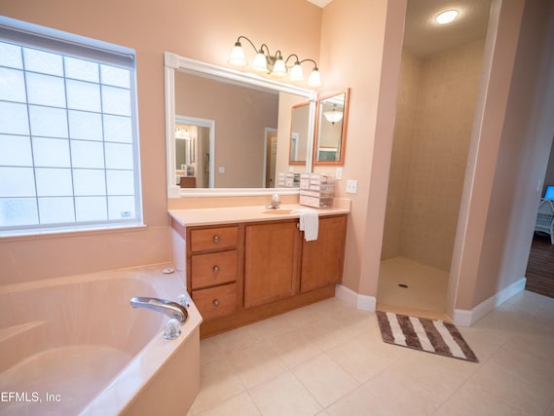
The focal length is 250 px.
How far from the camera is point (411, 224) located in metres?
3.49

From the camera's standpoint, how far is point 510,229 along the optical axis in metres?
2.31

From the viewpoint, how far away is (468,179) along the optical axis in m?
2.01

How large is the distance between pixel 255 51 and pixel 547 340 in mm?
3206

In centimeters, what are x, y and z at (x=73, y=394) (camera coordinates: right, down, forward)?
(-105, 96, 121)

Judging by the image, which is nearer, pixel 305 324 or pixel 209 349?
pixel 209 349

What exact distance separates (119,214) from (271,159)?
139 centimetres

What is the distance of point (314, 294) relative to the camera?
7.44 ft

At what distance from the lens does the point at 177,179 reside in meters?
1.88

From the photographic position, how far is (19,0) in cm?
129

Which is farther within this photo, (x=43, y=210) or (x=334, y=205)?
(x=334, y=205)

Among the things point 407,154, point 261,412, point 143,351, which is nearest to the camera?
point 143,351

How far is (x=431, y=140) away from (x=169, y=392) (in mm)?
3671

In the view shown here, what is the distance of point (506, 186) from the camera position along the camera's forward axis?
211 cm

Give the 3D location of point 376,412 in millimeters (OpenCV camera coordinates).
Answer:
(496, 1031, 1265)

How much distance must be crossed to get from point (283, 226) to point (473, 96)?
274 cm

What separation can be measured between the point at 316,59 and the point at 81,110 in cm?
209

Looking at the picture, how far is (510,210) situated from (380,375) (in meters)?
1.87

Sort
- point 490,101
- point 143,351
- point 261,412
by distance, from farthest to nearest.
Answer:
point 490,101
point 261,412
point 143,351

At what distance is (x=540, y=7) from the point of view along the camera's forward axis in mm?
1926

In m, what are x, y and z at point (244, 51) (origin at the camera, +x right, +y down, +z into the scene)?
(-0.28, -1.32, 2.05)

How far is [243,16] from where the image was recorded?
78.5 inches

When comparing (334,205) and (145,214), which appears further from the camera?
(334,205)
